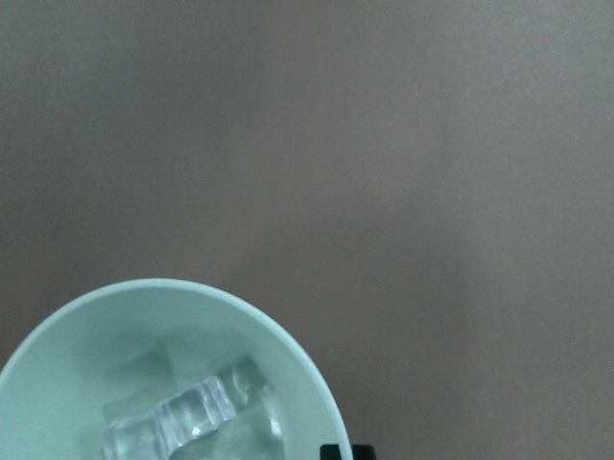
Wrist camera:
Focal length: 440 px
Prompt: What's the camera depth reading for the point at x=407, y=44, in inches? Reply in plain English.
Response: Judging by eye, the point at x=407, y=44 is 8.5 inches from the camera.

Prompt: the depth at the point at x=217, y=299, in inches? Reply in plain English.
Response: Along the camera's viewing axis, the point at x=217, y=299 is 6.9 inches out.

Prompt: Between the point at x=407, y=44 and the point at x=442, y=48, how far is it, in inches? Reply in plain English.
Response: The 3D distance between the point at x=442, y=48 and the point at x=407, y=44 comes to 0.7 inches.

